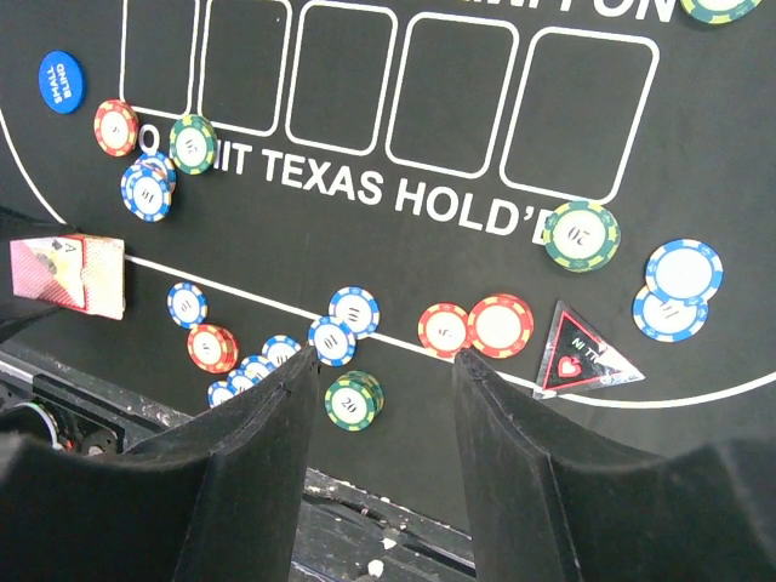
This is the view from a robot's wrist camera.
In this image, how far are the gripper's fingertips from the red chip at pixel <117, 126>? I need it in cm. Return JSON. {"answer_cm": 34.8}
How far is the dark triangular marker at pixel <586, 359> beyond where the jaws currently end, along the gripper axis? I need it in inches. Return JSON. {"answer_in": 3.3}
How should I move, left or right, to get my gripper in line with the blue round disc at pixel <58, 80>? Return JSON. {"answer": "left"}
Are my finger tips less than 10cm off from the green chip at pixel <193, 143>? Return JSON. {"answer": false}
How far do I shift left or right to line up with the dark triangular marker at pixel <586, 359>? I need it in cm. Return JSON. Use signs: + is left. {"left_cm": -12.7}
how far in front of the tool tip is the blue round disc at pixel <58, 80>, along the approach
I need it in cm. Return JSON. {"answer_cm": 31.6}
